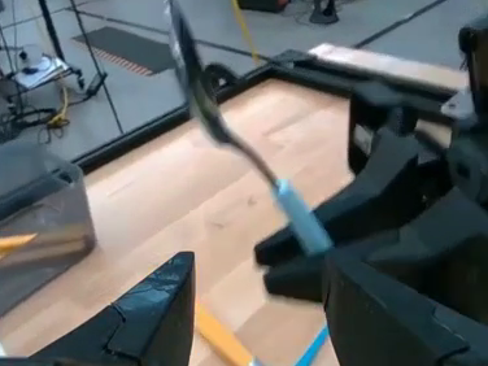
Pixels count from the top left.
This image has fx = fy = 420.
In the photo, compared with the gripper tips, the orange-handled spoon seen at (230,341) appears lower.
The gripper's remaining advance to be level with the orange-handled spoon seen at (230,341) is 163 millimetres.
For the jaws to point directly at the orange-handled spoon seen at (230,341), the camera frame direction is down.
